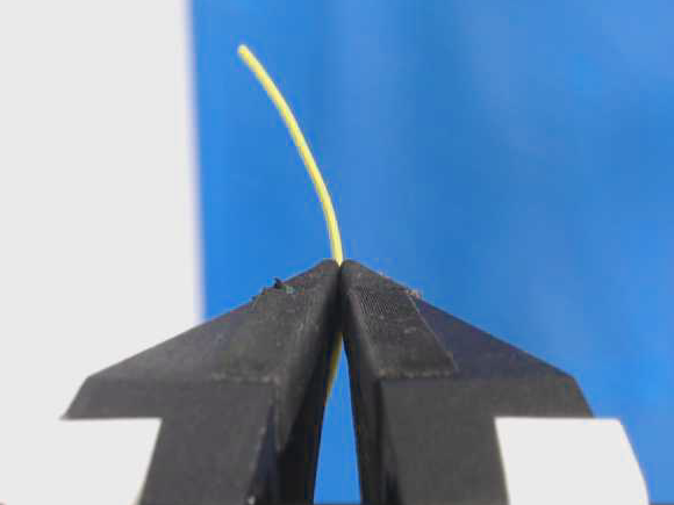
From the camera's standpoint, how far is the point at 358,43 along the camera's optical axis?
0.938 ft

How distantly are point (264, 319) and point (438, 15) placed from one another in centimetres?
21.8

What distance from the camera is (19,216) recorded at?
10.28 inches

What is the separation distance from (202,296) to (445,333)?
0.594 feet

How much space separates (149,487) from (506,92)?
256 millimetres

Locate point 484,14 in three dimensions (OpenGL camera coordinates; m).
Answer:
(0.058, 0.094, -0.292)

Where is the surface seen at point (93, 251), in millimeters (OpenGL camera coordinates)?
(-87, 0, -264)

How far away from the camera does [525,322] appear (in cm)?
28.5

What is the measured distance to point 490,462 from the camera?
2.63 inches

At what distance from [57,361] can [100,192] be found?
62 mm

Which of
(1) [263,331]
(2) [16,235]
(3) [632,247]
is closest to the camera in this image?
(1) [263,331]

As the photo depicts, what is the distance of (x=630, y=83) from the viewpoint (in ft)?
0.98

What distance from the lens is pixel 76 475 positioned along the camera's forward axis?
65mm

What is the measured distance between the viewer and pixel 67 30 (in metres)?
0.27

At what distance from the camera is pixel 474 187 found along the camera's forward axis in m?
0.29

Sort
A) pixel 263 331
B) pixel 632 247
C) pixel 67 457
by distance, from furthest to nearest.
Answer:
pixel 632 247 > pixel 263 331 > pixel 67 457

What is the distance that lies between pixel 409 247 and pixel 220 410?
21.5 centimetres

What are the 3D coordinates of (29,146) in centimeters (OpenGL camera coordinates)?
(-11.1, 3.8, -26.4)

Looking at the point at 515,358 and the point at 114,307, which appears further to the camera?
the point at 114,307

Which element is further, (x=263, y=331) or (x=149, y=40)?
(x=149, y=40)

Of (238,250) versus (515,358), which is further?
(238,250)

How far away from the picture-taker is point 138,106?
0.892 feet

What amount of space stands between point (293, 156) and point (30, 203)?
3.80 inches
